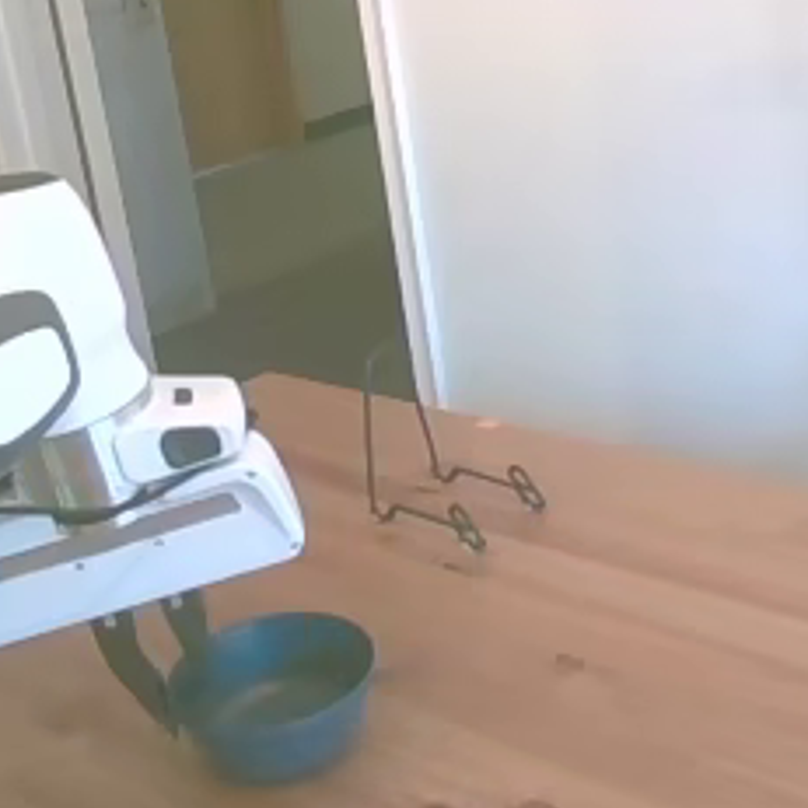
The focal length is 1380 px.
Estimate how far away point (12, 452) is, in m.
0.65
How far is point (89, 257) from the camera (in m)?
0.71
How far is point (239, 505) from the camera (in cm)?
77.1
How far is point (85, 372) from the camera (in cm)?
71.3
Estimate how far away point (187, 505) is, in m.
0.77
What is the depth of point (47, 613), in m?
0.77
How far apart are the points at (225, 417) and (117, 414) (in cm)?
5.8
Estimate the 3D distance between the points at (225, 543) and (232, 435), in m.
0.07
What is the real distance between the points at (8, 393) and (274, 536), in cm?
19.5
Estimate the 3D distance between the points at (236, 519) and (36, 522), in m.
0.11
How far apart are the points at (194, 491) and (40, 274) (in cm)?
15.6
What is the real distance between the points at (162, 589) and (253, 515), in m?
0.07
